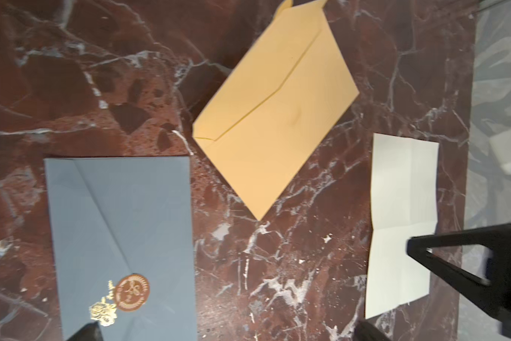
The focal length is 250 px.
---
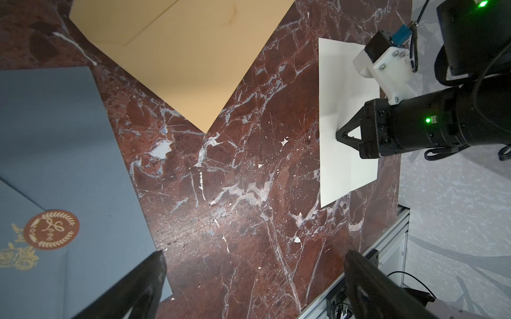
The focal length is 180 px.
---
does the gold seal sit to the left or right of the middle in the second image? left
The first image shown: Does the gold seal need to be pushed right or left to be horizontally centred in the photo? right
